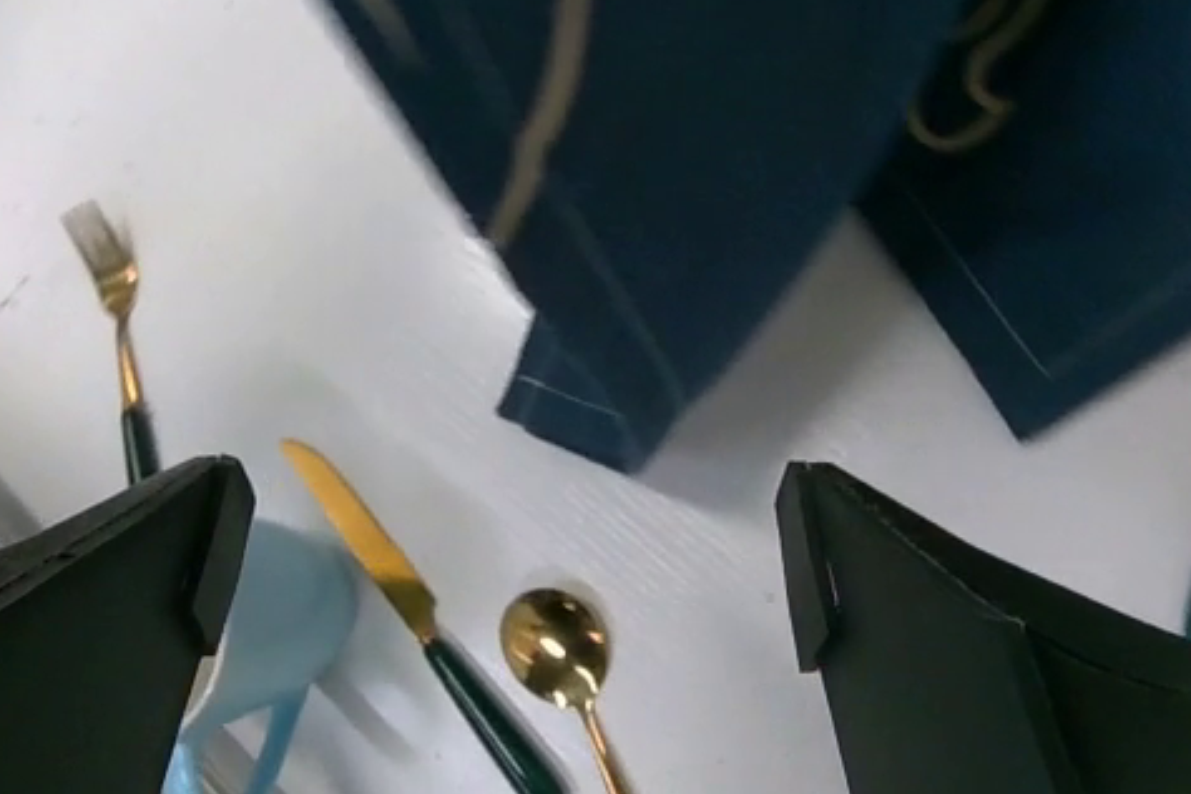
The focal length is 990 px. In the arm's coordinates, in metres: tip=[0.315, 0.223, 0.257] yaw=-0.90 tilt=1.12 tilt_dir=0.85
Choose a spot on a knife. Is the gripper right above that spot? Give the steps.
Knife: at (488, 714)
Spot straight below the gripper: (763, 533)
Offset right in the picture ≈ -0.112 m
Offset up in the picture ≈ -0.070 m
Picture right, in the arm's axes = (cos(yaw), sin(yaw)) = (cos(-0.90), sin(-0.90)) = (0.622, -0.783)
Picture up, in the arm's axes = (-sin(yaw), cos(yaw)) = (0.783, 0.622)
Move = offset right × picture right + offset up × picture up = -0.112 × (0.622, -0.783) + (-0.070) × (0.783, 0.622) = (-0.124, 0.044) m
Target = tip + move = (0.315, 0.223) + (-0.124, 0.044) = (0.191, 0.267) m
Length of the move = √((-0.124)² + 0.044²) = 0.132 m
Lined up (within 0.02 m)? 0.132 ≥ 0.02, so no
